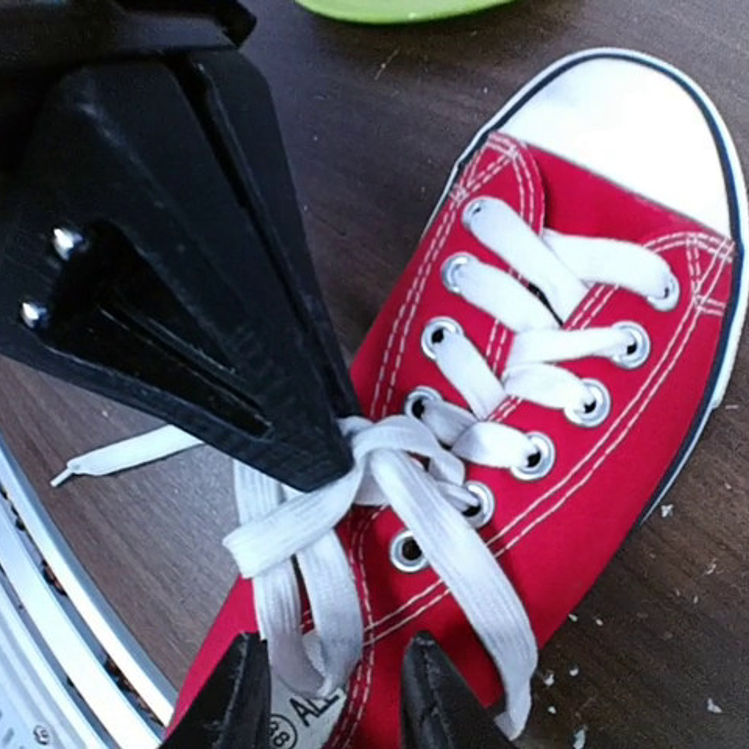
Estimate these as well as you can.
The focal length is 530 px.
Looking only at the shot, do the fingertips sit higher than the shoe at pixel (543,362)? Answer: No
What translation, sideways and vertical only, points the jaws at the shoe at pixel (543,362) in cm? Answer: 4.4 cm to the right, 4.7 cm up
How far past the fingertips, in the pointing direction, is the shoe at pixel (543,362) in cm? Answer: About 3.4 cm
